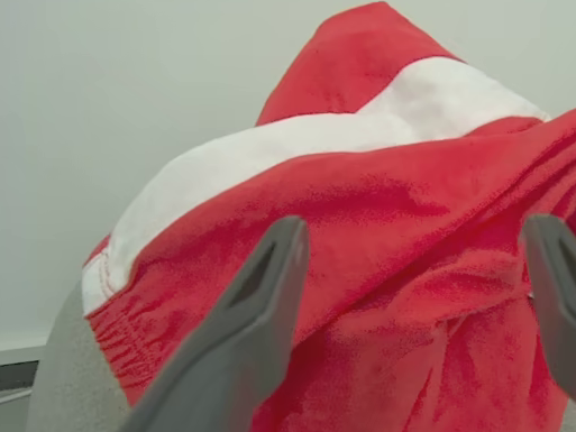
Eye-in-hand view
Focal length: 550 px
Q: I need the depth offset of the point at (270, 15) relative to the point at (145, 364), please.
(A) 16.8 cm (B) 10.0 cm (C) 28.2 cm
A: C
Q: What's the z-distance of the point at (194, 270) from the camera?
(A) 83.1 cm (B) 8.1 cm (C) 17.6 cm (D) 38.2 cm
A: C
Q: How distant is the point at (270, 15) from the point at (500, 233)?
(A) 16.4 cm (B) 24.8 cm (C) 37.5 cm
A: C
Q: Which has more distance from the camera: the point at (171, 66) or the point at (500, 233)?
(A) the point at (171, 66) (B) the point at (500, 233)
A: A
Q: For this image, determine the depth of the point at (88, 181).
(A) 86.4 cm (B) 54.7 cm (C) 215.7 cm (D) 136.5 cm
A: B
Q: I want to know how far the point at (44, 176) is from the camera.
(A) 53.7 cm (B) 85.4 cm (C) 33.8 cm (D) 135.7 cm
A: A
